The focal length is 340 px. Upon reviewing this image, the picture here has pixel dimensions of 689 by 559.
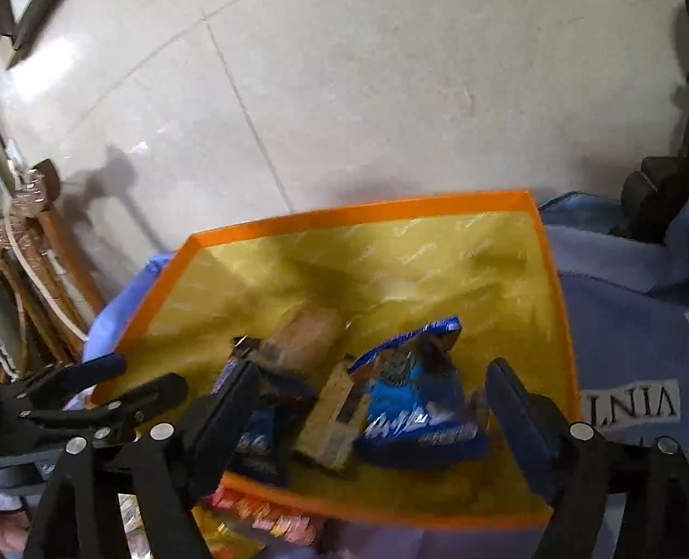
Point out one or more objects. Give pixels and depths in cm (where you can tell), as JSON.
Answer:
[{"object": "blue printed tablecloth", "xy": [645, 338], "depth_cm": 18.8}, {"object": "carved wooden chair", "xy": [45, 229]}, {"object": "glossy pale tiled wall", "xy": [372, 65], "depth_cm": 26.8}]

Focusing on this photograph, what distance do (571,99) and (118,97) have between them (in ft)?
1.78

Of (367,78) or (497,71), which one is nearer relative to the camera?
(497,71)

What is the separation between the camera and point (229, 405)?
0.295 ft

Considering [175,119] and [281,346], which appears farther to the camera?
[175,119]

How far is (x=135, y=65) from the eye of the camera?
0.30 metres

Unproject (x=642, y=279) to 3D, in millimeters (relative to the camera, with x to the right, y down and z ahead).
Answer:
(258, 2, 207)

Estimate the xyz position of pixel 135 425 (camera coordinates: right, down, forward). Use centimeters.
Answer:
(-9.9, 6.8, 12.4)

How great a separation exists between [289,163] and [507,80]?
250 millimetres

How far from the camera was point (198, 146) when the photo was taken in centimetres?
37.4

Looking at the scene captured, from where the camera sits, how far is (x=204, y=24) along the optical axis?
0.837ft

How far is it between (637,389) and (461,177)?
26.9 cm

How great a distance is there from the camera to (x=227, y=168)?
0.39 m

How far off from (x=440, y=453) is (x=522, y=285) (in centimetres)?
15.8

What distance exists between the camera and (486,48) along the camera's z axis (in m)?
0.23

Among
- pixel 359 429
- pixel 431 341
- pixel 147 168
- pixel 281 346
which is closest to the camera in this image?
pixel 431 341

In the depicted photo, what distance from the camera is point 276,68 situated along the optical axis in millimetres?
287

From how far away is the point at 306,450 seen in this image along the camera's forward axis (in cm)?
23.0
